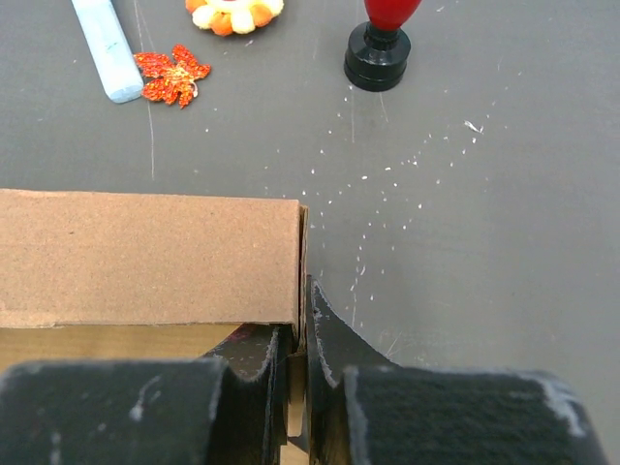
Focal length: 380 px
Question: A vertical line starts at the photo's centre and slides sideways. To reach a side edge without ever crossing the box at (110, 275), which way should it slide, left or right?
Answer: right

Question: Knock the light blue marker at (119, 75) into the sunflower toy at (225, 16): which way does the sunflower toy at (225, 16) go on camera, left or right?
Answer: right

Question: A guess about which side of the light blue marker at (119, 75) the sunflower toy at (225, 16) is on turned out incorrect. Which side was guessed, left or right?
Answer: left

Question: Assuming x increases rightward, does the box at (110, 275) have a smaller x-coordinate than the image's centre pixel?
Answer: yes

